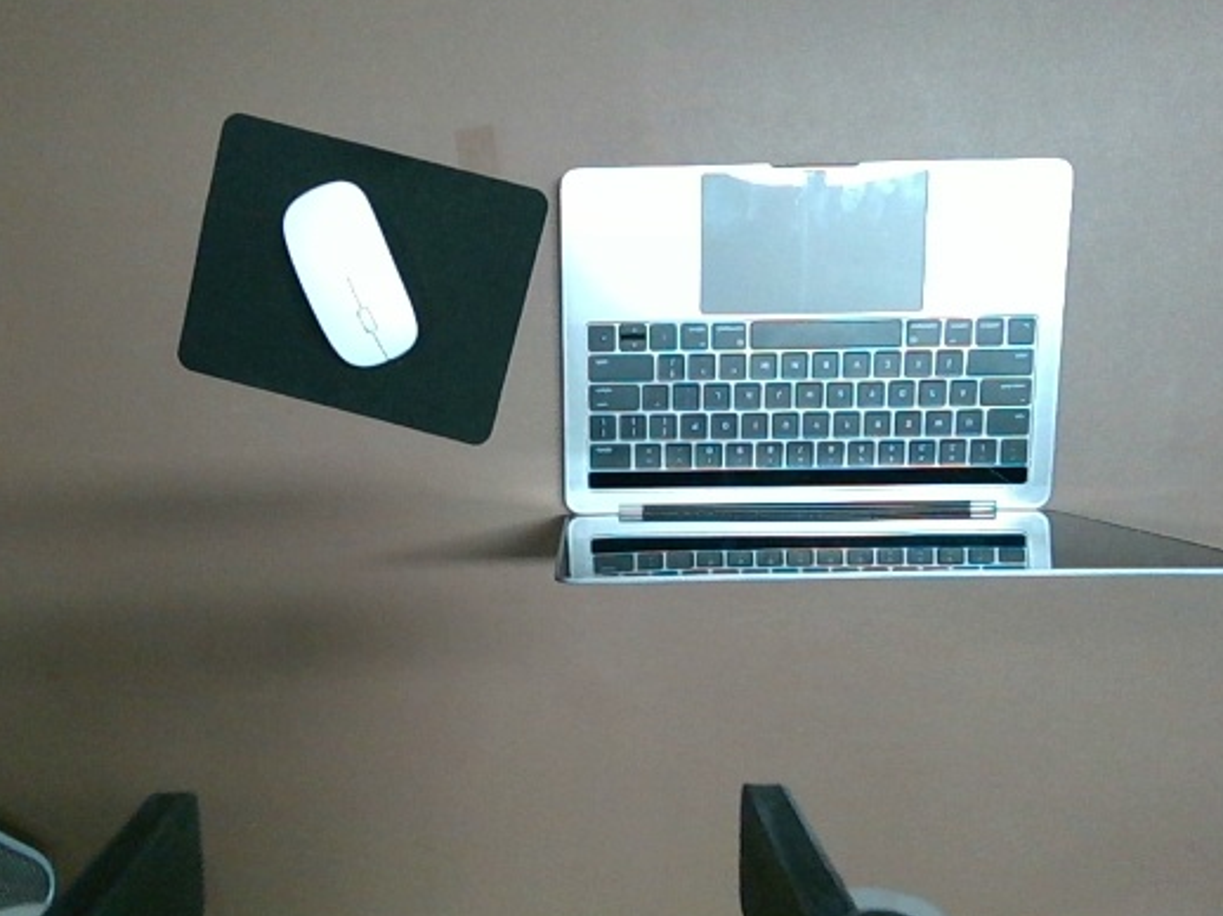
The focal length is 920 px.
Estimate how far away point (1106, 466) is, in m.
0.565
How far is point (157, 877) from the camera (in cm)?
13.2
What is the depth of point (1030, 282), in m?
0.546
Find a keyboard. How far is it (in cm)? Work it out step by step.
Location: (874, 400)
Edge pixels: (584, 403), (1032, 398)
Span in the image = sqrt((1032 - 584)^2 + (403 - 398)^2) = 448 px
True span: about 27.5 cm
Distance from the camera = focal length * true span / span in the image = 920 * 27.5 / 448 = 56.5 cm
